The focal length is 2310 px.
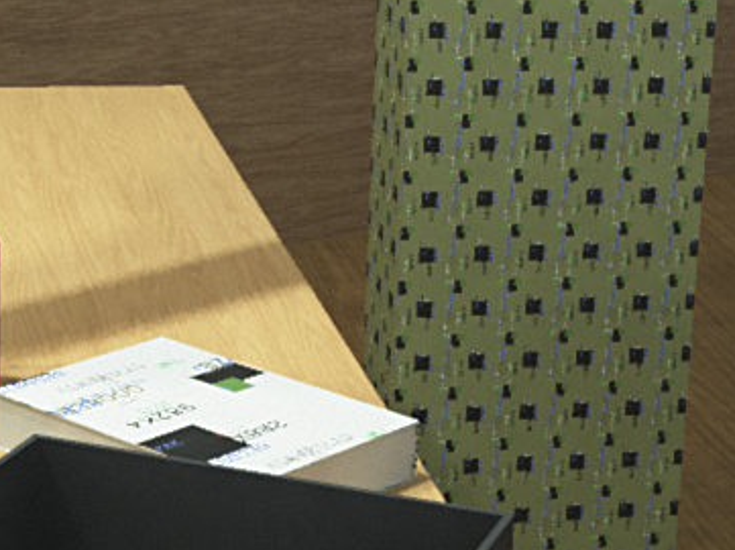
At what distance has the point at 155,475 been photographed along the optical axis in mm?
1184

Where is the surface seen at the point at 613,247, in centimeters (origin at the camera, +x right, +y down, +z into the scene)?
(30.0, -3.4, 281.4)

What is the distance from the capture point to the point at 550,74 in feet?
8.96

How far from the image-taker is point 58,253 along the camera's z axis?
179.0 cm

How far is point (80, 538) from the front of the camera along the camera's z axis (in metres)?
1.21

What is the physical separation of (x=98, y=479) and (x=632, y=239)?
5.547 feet

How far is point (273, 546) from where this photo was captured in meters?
1.17

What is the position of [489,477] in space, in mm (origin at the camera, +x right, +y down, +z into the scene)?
(151, 250, 2869)

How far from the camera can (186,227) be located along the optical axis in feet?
6.15

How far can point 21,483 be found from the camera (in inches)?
46.88

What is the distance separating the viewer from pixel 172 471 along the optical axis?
118.1 cm
